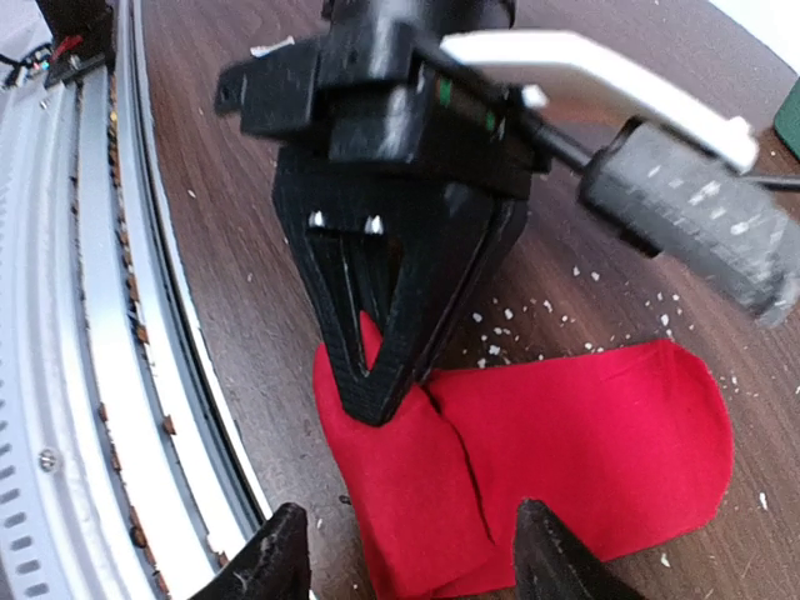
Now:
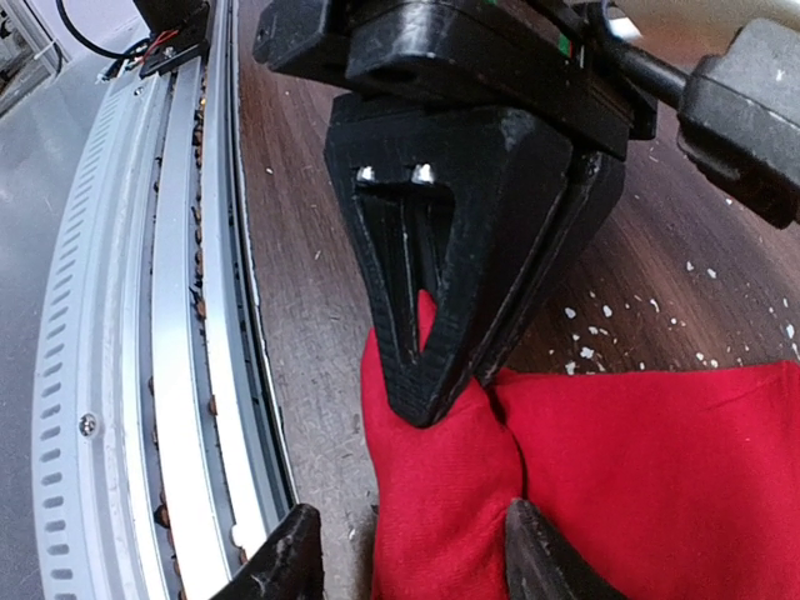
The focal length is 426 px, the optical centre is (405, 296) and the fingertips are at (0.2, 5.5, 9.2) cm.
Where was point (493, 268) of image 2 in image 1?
[434, 299]
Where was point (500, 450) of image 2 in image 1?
[445, 436]
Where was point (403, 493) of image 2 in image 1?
[379, 482]
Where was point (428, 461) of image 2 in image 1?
[392, 453]
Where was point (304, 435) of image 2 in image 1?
[262, 443]
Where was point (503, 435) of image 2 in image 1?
[444, 423]
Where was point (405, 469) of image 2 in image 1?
[375, 462]
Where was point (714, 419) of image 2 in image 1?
[607, 389]
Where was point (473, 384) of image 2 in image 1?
[414, 386]
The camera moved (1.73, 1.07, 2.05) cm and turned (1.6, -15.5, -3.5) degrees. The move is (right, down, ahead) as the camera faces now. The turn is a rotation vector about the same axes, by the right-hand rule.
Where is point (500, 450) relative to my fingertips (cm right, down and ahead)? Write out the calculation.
Match in image 1: (445, 436)
Lens distortion: too large to triangulate
Estimated depth ≈ 10.0 cm
Right of the camera ≈ 2.4 cm
Down from the camera ≈ 3.8 cm
From the fingertips = (right, down, depth) - fingertips = (2.4, 3.8, 10.0) - (0.2, 5.5, 9.2) = (2.2, -1.7, 0.8) cm
If I closed now, would that point be between the fingertips? maybe
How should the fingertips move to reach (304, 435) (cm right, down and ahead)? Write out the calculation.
Match in image 1: (262, 443)
Lens distortion: too large to triangulate
Estimated depth ≈ 13.2 cm
Right of the camera ≈ -3.3 cm
Down from the camera ≈ 4.6 cm
From the fingertips = (right, down, depth) - fingertips = (-3.3, 4.6, 13.2) - (0.2, 5.5, 9.2) = (-3.5, -0.9, 4.0) cm
If I closed now, would that point be between the fingertips? no
